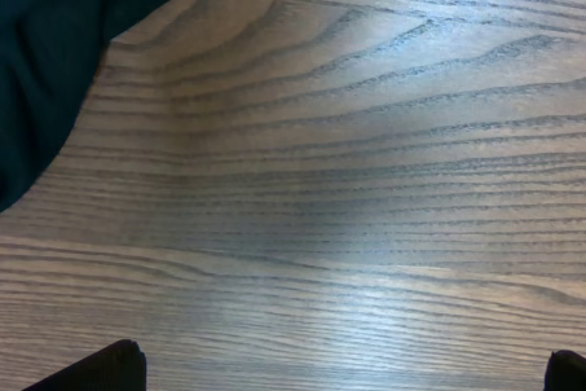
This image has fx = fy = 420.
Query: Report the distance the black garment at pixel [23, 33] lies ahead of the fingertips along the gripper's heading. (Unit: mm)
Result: about 99 millimeters
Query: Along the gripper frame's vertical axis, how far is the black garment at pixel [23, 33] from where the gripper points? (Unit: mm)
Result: up by 65 millimeters
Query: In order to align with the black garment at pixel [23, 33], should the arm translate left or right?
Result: left
